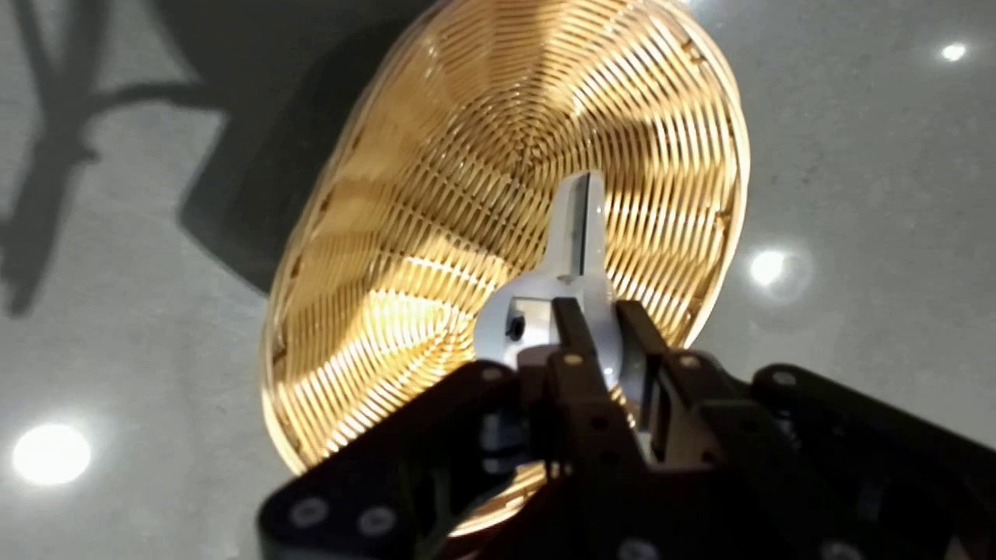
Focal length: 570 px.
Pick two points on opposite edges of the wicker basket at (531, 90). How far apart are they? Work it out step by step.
True size ~ 17.6 cm
Opposite edges: (280, 266), (741, 114)
Size in pixels = sqrt((741 - 280)**2 + (266 - 114)**2) = 485 px
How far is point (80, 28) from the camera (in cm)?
20.5
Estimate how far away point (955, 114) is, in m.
0.308
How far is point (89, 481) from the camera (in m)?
0.257
